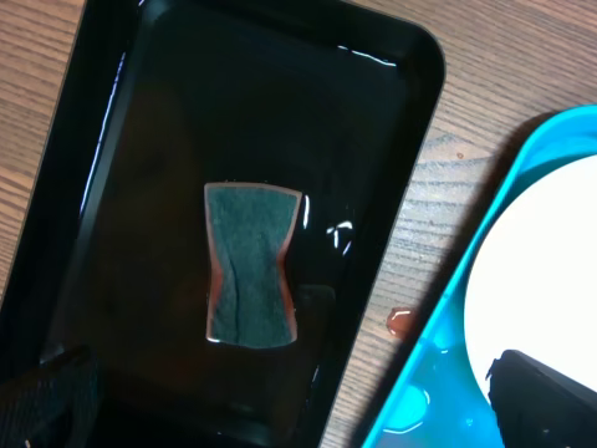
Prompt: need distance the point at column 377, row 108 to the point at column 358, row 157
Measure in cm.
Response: approx. 3.1 cm

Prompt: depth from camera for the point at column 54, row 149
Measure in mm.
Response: approx. 215 mm

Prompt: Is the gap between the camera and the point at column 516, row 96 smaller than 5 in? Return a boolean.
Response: false

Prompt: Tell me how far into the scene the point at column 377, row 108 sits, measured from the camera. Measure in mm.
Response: approx. 246 mm

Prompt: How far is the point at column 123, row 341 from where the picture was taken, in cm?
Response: approx. 25.4 cm

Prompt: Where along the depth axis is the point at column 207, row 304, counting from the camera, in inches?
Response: approx. 9.9 in

